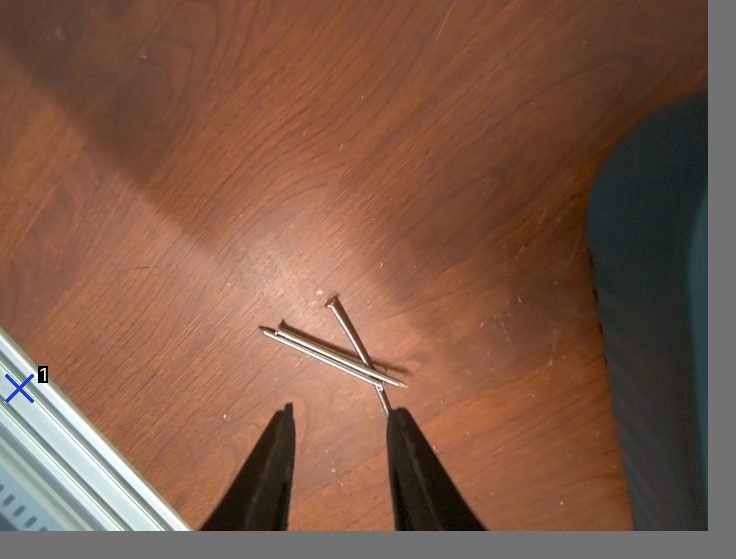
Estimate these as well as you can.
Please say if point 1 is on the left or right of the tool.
For point 1, it's left.
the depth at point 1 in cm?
It's roughly 24.4 cm from the lens.
